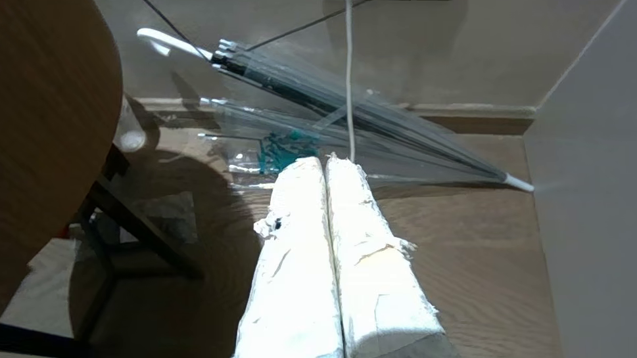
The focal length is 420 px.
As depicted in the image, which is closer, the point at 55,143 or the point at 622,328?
the point at 55,143

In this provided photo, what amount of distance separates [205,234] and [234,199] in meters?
0.09

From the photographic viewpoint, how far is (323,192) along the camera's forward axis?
4.17 inches

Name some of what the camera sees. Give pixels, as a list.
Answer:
- clear folded umbrella [337, 110]

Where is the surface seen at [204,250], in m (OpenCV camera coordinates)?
(-0.207, 0.131, 0.755)

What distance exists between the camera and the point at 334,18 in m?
0.62

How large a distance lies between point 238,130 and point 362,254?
68.4 centimetres

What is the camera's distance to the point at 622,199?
0.57 m

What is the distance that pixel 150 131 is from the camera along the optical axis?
86.3cm

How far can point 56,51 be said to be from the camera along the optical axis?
264mm

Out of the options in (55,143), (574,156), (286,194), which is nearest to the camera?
(286,194)

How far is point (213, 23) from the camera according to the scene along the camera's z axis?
635 millimetres

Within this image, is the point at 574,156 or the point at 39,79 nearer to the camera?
the point at 39,79

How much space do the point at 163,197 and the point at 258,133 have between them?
0.23m

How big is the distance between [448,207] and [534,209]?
0.15m

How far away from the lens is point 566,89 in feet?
2.36

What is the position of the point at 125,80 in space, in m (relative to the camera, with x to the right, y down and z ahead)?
(-0.359, -0.183, 0.769)

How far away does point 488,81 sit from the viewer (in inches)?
29.54
